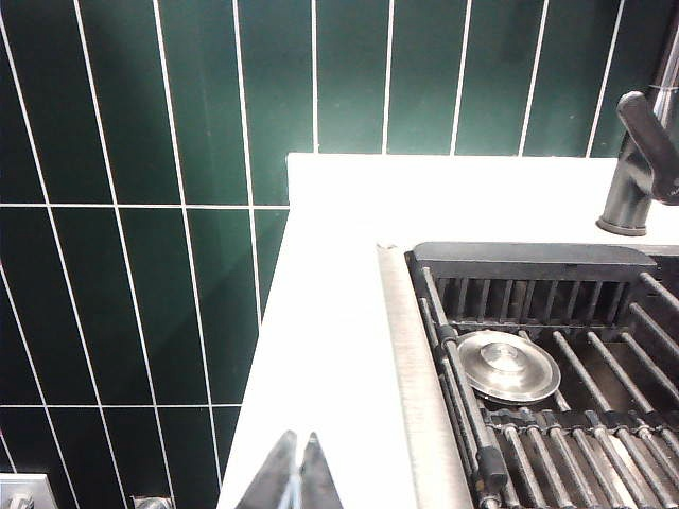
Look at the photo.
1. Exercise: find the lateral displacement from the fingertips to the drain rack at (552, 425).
Lining my fingers up with the drain rack at (552, 425) takes a sideways move of 15.2 cm to the right.
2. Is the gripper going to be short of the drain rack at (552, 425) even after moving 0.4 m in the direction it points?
No
